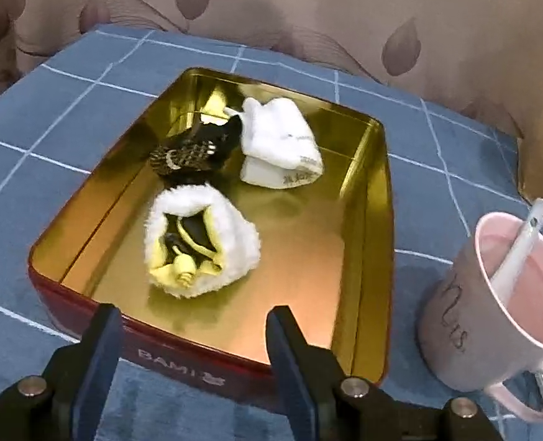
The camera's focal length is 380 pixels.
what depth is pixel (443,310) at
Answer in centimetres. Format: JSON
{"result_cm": 20.8}

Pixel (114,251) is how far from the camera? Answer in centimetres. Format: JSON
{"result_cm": 22.1}

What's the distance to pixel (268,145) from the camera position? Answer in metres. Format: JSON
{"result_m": 0.260}

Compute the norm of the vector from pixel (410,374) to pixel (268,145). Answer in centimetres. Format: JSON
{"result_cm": 17.8}

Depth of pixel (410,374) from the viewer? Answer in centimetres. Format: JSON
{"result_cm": 21.5}

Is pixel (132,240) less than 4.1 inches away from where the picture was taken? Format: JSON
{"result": false}

